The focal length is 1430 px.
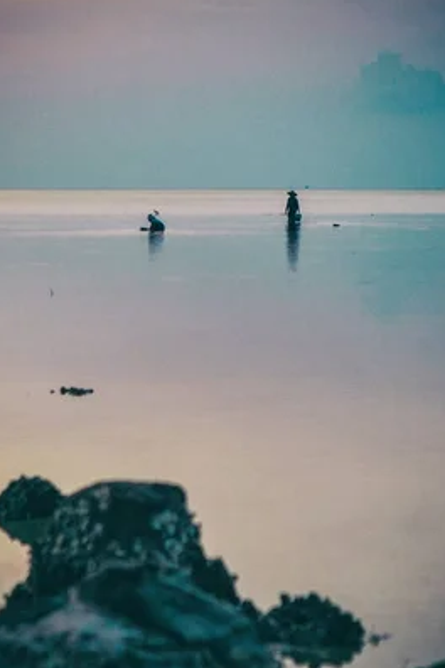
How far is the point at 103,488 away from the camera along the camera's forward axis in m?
9.15

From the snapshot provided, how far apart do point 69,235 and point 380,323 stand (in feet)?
155

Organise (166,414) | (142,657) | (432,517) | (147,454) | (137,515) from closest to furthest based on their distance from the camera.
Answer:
(142,657)
(137,515)
(432,517)
(147,454)
(166,414)

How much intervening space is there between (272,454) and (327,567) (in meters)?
4.50

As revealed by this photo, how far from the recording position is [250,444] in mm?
16113

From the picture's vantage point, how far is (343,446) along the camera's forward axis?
52.6 feet

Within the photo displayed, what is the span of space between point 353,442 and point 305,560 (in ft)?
16.8

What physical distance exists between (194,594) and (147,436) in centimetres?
838

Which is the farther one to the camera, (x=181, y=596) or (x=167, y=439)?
(x=167, y=439)

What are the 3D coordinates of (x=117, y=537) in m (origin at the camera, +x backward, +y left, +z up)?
(-9.04, 0.67, -1.29)

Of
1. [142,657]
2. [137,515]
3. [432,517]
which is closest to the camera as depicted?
[142,657]

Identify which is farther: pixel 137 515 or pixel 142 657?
pixel 137 515

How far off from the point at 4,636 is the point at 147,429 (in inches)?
371

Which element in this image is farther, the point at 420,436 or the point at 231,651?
the point at 420,436

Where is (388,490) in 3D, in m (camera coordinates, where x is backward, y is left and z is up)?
(-13.86, -1.61, -1.51)

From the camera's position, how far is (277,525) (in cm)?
1238

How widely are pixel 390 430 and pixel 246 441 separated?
1872 millimetres

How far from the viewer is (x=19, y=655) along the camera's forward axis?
7514 millimetres

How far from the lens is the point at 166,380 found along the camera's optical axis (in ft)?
71.5

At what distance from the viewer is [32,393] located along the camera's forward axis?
2029cm

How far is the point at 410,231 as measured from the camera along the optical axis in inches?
3130

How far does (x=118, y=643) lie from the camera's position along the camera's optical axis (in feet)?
24.5

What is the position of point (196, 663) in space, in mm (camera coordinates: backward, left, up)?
(-7503, 137, -1734)
